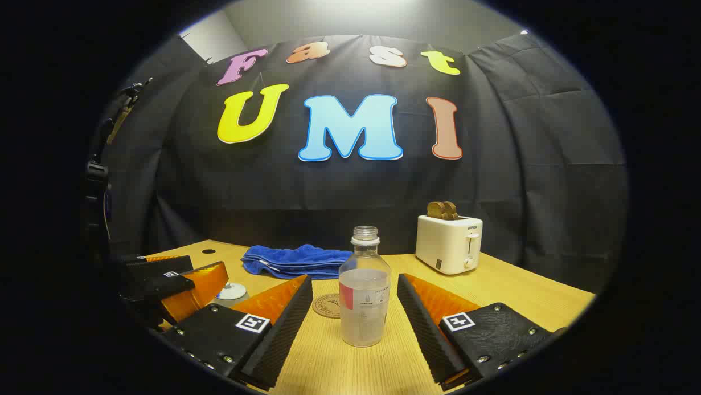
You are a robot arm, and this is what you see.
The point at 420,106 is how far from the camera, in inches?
It's 23.7 inches away.

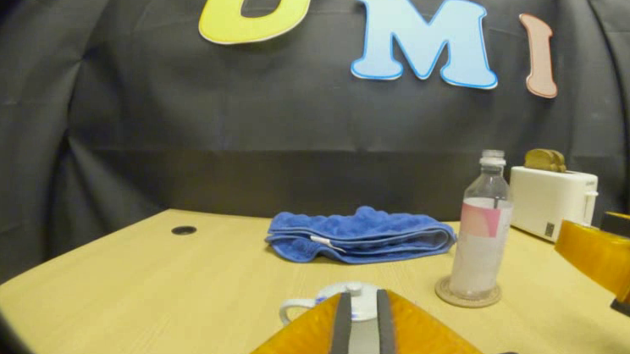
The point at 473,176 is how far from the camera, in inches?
It's 23.4 inches away.

